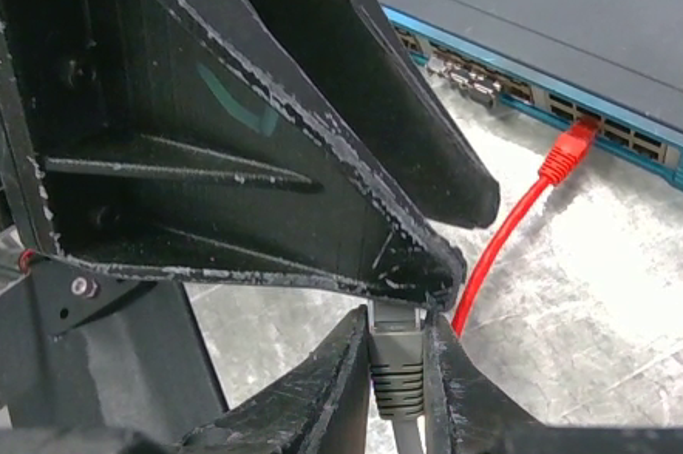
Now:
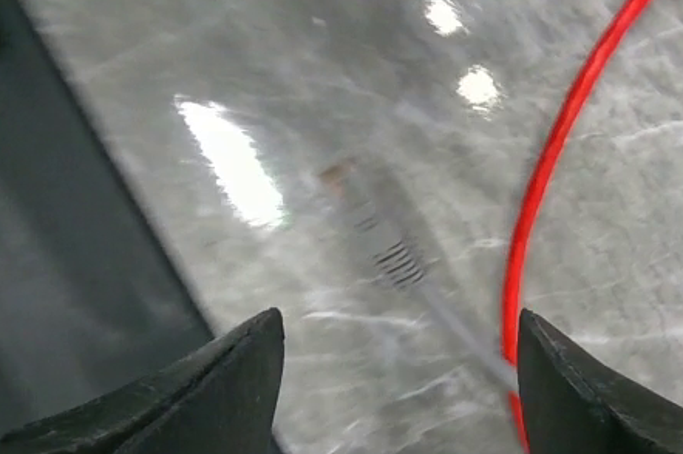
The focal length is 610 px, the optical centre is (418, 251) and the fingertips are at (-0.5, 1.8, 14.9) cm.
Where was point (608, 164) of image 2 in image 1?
[522, 337]
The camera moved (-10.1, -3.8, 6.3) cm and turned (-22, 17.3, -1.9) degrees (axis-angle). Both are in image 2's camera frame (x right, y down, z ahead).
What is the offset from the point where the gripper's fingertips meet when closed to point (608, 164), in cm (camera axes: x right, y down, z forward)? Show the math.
In image 1: (522, 337)
Lens distortion: small
With the camera's turn undone = (522, 337) rotated by (22, -17.3, 1.9) degrees = (335, 98)
Shift in x = 335 - 608 = -273 px
Pixels from centre = 335 - 418 = -83 px
Depth = (focal length · move right - pixels from centre · move ahead) / shift = (610 · (-10.1) - (-83) · 6.3) / (-273) = (-6161 - (-522.9)) / (-273) = -5638.1 / (-273) = 20.7 cm
Right of the camera = (x - centre x) · depth / focal length = (608 - 418) · 20.7 / 610 = 6.4 cm
Down from the camera = (y - centre y) · depth / focal length = (164 - 251) · 20.7 / 610 = -3.0 cm
Offset = (right, down, depth) - fingertips = (6.4, -3.0, 20.7) - (-0.5, 1.8, 14.9) = (6.9, -4.8, 5.8) cm
Between the fingers? no
